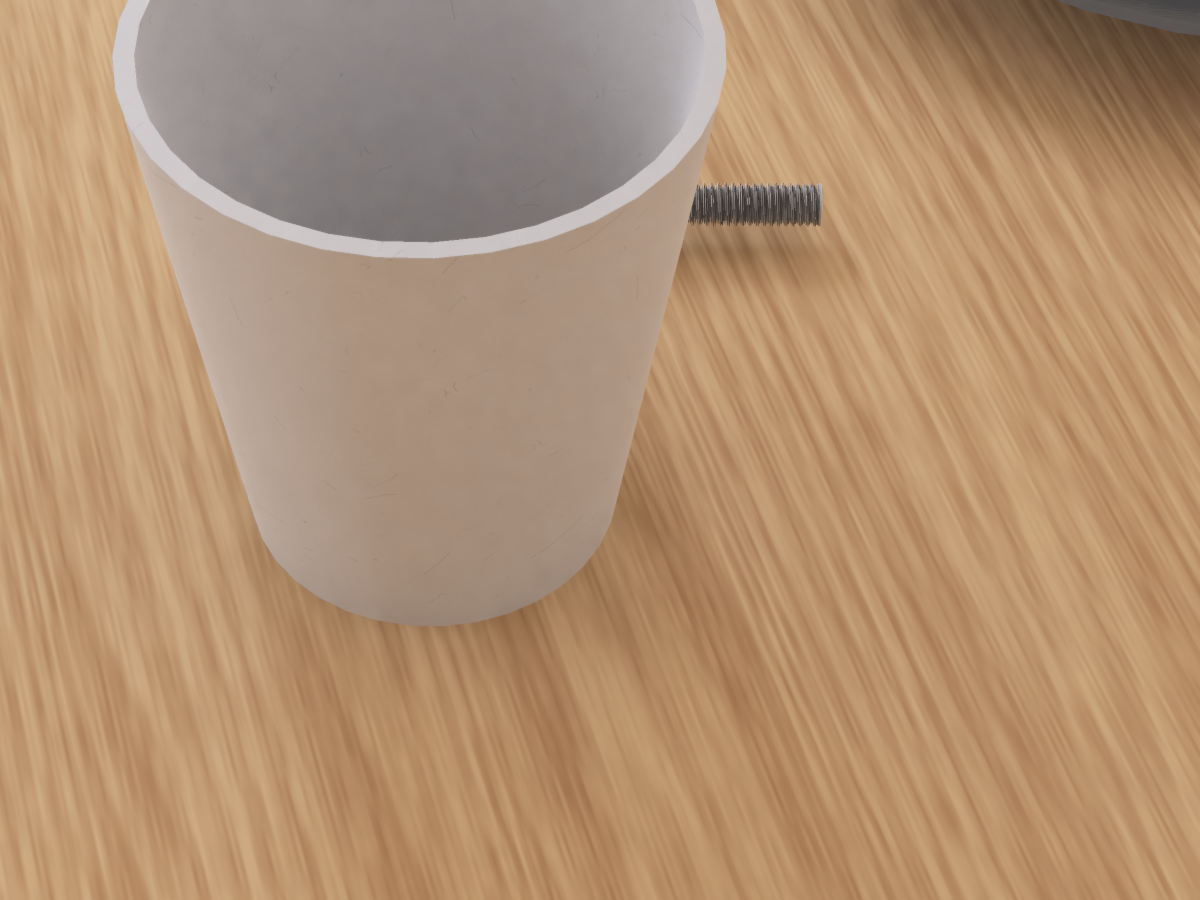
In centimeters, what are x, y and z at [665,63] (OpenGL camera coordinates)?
(1.0, 5.7, -42.4)

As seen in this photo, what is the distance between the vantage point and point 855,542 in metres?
0.47

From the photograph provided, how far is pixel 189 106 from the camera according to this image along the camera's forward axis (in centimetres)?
42.6

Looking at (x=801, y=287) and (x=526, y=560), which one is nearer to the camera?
(x=526, y=560)

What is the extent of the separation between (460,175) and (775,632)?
0.09 metres

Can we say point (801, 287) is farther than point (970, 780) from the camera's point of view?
Yes

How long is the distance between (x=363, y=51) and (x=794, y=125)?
11.3 cm

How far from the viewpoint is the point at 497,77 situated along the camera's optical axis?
0.45 meters

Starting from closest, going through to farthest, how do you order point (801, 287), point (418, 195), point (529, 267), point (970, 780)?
point (529, 267) → point (970, 780) → point (418, 195) → point (801, 287)

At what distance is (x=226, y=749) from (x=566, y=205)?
102 mm

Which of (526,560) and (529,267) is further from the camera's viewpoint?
(526,560)

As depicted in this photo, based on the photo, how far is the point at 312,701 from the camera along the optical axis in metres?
0.44

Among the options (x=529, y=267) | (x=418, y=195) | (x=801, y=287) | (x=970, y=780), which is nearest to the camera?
(x=529, y=267)

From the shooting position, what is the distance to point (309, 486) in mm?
428

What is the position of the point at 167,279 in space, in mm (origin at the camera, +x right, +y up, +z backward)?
(-76, 30, -504)

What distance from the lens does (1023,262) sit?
51.1cm

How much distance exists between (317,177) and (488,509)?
6.7 centimetres

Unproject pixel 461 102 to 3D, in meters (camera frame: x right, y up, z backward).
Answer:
(-0.022, 0.055, -0.456)

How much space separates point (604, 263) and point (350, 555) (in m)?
0.07

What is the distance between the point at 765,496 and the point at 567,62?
0.263 ft

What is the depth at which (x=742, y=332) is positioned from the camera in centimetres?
49.8

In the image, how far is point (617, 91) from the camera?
0.44m

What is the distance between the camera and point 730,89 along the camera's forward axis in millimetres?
541
